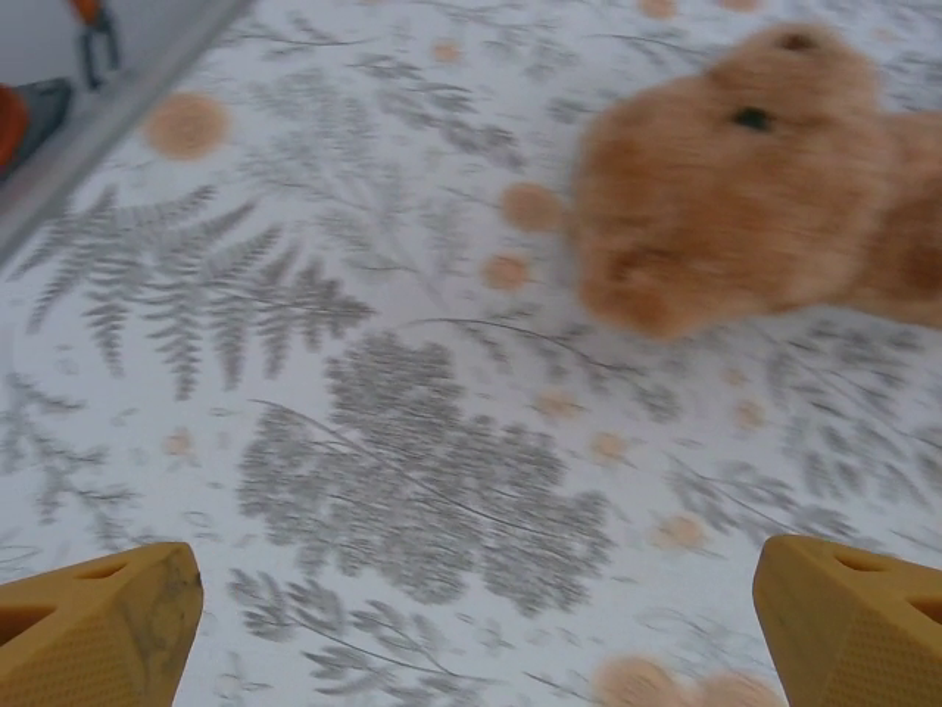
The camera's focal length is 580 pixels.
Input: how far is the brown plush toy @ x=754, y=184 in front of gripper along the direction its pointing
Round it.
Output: 14 centimeters
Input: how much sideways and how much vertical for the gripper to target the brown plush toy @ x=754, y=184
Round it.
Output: 10 centimeters to the right; 4 centimeters up
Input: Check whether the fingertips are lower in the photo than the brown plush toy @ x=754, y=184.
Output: yes
